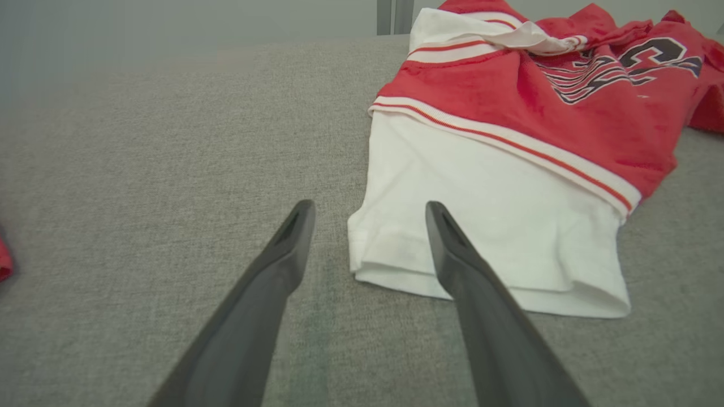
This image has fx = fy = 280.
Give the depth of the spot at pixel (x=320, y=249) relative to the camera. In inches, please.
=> about 5.3 inches
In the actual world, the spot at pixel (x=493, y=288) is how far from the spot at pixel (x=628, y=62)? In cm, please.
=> about 30.1 centimeters
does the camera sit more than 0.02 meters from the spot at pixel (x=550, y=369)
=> yes
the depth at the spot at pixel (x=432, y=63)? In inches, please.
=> about 9.0 inches
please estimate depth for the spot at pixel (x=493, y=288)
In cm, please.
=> about 6.9 centimeters
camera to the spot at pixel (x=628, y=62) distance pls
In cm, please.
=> about 23.5 centimeters
